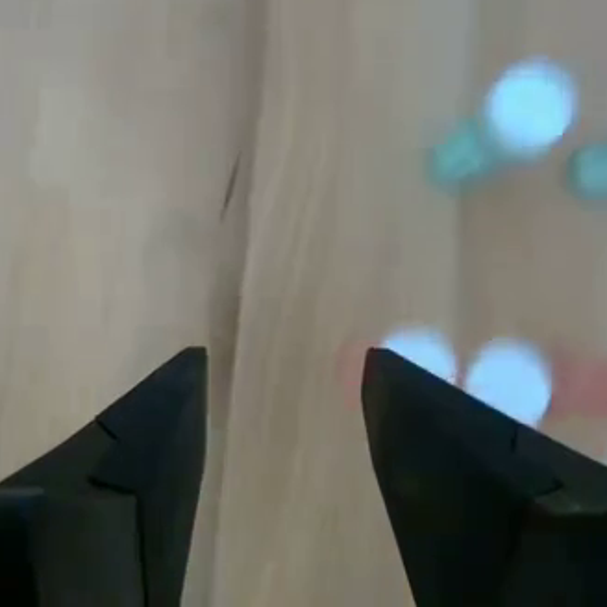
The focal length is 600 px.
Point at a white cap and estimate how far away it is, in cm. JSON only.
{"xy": [507, 382], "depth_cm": 18.3}
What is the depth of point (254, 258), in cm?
24.8
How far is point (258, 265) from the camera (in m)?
0.248
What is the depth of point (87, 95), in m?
0.295
